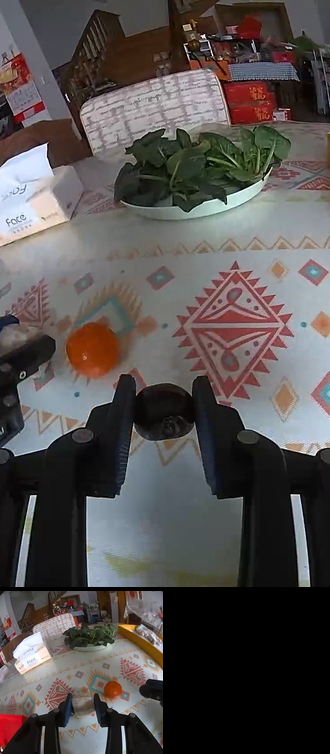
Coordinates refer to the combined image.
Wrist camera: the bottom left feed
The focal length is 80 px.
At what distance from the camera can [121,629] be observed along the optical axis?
281mm

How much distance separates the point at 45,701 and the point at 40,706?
18 mm

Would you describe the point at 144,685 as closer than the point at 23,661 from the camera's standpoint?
Yes

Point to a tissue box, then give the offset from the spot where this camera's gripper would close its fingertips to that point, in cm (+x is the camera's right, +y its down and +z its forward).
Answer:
[32, 657], offset (-16.5, -9.1, 8.5)

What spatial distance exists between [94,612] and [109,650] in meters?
3.79

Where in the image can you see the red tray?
(6, 724)

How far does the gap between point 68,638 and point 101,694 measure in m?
0.23

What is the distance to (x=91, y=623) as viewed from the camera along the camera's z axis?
304.2 centimetres

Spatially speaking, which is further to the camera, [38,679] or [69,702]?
[38,679]

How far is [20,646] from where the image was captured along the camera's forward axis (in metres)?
0.20

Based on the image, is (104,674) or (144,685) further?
(104,674)

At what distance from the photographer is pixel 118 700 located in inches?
4.91

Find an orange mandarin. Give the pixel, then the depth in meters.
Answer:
(113, 690), 0.115 meters

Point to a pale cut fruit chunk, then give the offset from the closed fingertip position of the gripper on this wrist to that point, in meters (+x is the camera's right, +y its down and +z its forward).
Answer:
(83, 705), offset (0.000, 0.006, -0.028)

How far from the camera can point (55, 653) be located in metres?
0.28

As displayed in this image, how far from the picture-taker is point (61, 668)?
21.2 cm

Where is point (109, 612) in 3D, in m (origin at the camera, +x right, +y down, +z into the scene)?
(1.114, -2.446, 2.252)

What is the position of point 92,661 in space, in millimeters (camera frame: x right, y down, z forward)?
(31, -31, 208)

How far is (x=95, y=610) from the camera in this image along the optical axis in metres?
2.70

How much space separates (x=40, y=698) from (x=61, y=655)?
0.521 ft

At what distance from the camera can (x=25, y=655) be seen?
206mm
